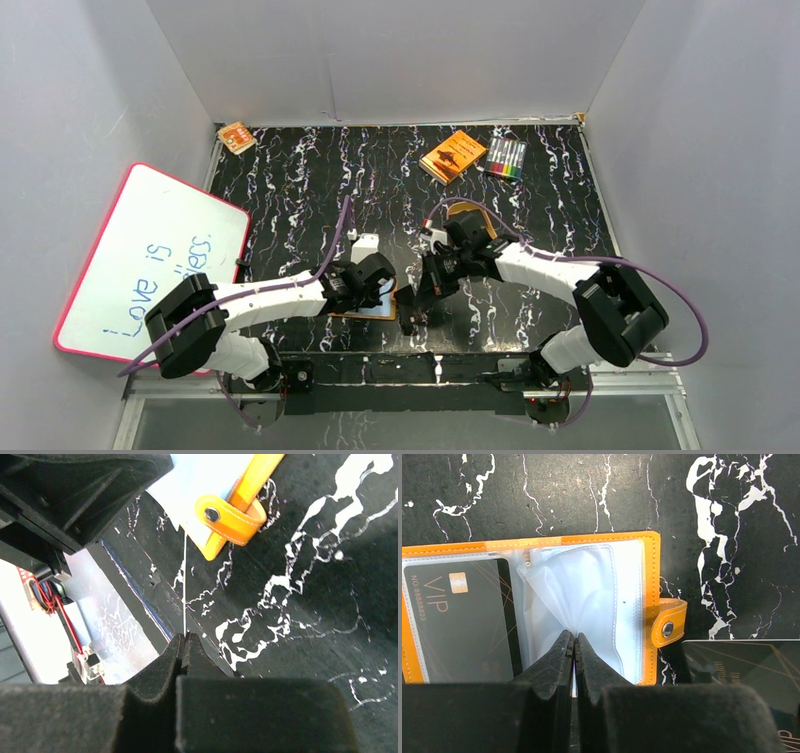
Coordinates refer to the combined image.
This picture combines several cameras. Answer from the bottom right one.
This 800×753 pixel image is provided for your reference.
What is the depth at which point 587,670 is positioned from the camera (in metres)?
0.090

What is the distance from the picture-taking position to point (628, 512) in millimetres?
159

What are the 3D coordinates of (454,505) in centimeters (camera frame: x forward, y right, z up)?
(13.8, -7.9, 5.3)

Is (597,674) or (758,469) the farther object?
(758,469)

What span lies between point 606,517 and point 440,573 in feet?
0.332

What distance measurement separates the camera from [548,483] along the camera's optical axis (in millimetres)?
146

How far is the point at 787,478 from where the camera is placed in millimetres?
175

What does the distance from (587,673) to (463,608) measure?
10.3 centimetres

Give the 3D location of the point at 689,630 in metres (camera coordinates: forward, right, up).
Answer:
(0.189, 0.060, -0.019)

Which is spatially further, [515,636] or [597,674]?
[515,636]

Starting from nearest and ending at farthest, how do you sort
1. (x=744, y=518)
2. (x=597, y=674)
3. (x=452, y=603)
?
(x=597, y=674) < (x=452, y=603) < (x=744, y=518)

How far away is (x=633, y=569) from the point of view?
0.545 ft

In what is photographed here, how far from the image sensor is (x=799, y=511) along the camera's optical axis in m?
0.182

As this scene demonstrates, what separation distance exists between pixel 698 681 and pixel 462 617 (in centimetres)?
13.9

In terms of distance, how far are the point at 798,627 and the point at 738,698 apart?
0.216 metres

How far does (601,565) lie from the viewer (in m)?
0.159

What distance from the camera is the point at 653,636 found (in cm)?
14.9
